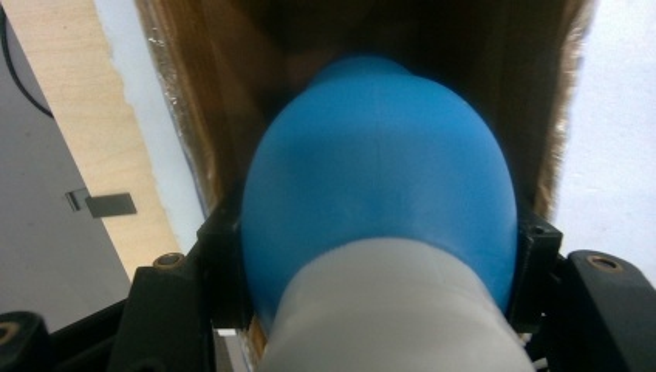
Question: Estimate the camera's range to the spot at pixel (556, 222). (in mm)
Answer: It's 271 millimeters away.

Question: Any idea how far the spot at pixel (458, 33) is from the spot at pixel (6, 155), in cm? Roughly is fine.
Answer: It's about 134 centimeters.

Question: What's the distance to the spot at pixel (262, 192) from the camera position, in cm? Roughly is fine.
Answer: 7 centimeters or so.

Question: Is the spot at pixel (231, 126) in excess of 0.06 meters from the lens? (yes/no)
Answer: Yes

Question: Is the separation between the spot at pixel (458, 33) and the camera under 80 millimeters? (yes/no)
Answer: No

